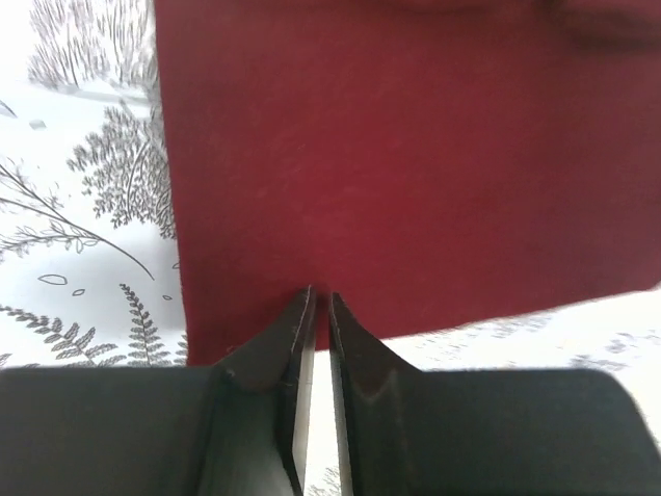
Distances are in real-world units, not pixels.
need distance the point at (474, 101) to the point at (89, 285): Around 0.164 m.
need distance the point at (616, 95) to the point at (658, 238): Around 0.089 m.
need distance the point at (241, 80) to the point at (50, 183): Around 0.072 m.
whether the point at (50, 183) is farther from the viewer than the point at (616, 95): no
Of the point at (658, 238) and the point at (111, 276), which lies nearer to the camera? The point at (111, 276) is the nearer one.
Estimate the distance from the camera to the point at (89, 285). That's 0.147 m.
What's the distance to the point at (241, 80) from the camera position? Estimated at 0.133 m.
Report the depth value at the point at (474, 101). About 0.163 m from the camera.
